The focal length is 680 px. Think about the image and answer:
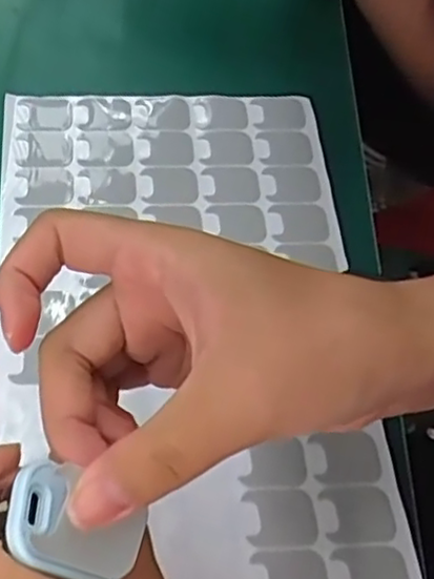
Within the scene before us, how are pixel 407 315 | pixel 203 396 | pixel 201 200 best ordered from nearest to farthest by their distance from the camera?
pixel 203 396 < pixel 407 315 < pixel 201 200

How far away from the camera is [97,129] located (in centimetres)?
40.5

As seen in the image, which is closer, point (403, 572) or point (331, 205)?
point (403, 572)

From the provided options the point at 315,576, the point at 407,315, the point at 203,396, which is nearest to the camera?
the point at 203,396

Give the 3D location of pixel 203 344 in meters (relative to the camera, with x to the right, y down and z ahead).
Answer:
(-0.004, 0.015, 0.193)

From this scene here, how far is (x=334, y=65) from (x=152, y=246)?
1.204 ft

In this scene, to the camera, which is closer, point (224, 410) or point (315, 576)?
point (224, 410)

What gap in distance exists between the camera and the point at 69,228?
7.96 inches

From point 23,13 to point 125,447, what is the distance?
1.206 feet

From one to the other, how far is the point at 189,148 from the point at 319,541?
0.740ft

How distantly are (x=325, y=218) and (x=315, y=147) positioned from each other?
0.157 ft

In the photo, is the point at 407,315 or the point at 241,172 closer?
the point at 407,315

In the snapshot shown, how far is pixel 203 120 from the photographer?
420 mm

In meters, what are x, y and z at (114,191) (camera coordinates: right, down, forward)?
(-0.061, -0.058, 0.392)

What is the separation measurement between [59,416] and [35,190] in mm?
212

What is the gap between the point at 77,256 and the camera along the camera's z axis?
20.5 cm

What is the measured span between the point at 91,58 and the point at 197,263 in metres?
0.291

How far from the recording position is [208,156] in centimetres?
41.1

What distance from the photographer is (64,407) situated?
202mm

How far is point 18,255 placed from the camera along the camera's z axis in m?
0.200

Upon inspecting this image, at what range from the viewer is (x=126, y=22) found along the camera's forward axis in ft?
1.455

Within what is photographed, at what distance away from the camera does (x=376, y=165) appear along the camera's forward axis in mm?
652

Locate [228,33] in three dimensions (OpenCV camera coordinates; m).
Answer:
(0.008, -0.185, 0.485)
